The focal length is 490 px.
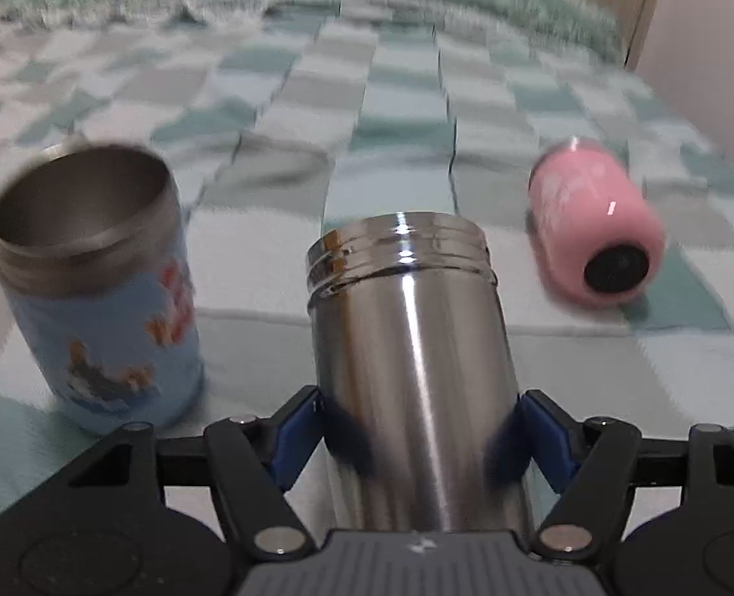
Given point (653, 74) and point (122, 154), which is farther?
point (653, 74)

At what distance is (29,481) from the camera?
176 mm

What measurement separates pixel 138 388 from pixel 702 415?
30.5 cm

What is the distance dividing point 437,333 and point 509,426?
3.2 centimetres

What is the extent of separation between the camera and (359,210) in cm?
36.6

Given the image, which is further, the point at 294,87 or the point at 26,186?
the point at 294,87

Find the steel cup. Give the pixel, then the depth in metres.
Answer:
(410, 364), 0.124 metres

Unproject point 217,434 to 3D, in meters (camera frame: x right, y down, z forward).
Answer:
(-0.031, 0.028, 0.095)

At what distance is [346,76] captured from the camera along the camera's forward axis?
59.2 centimetres

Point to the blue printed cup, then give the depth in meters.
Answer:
(99,298), 0.150 meters

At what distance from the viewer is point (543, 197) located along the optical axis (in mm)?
332

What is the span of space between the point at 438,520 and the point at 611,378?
0.656ft

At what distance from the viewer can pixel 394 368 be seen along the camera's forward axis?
0.12m

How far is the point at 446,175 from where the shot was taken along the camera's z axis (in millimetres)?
417

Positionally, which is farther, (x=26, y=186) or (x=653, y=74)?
(x=653, y=74)

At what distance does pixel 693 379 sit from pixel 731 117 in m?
1.82

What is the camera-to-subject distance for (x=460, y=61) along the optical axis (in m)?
0.72

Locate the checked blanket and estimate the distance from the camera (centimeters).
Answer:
[721, 356], 27.7 centimeters

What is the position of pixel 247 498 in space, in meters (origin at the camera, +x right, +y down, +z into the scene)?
(-0.020, 0.033, 0.074)

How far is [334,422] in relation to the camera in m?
0.13
